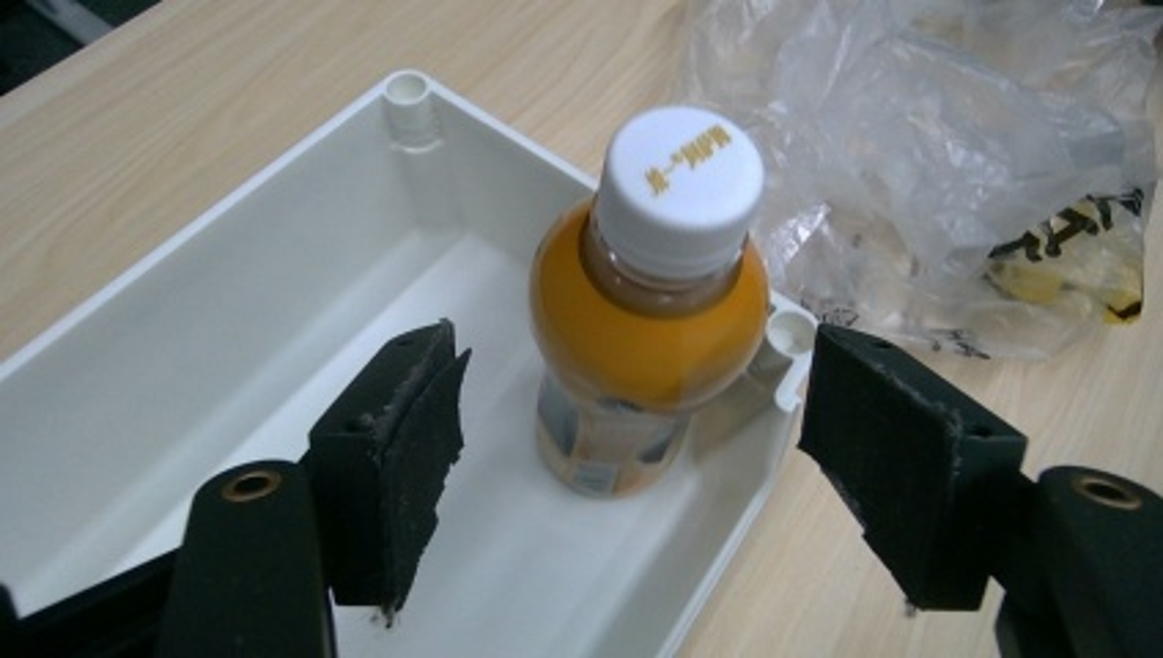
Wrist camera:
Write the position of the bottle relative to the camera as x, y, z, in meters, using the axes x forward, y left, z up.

(0.116, -0.013, 0.010)

